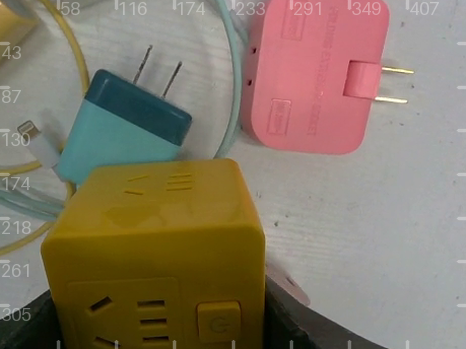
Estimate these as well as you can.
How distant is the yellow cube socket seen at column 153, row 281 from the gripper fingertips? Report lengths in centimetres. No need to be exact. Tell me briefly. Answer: It measures 5 centimetres.
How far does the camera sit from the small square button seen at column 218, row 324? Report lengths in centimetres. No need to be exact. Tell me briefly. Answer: 11 centimetres, roughly.
